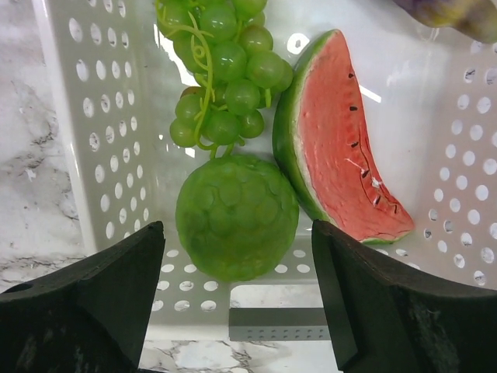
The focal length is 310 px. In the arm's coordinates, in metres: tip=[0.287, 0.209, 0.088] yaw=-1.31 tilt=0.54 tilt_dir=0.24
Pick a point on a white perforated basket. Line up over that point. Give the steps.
White perforated basket: pixel (427, 79)
Where the gripper would land: (239, 223)
Offset right in the image ≈ 0.120 m
Offset up in the image ≈ 0.068 m
Image right, in the arm's axes = (cos(yaw), sin(yaw)) = (cos(-1.31), sin(-1.31)) = (0.258, -0.966)
Image up, in the arm's axes = (-sin(yaw), cos(yaw)) = (0.966, 0.258)
Move = offset right × image right + offset up × image up = 0.120 × (0.258, -0.966) + 0.068 × (0.966, 0.258) = (0.097, -0.098) m
New position = tip + move = (0.287, 0.209) + (0.097, -0.098) = (0.384, 0.111) m
Length of the move = √(0.097² + (-0.098)²) = 0.138 m
Already lined up (within 0.02 m)? 0.138 ≥ 0.02, so no
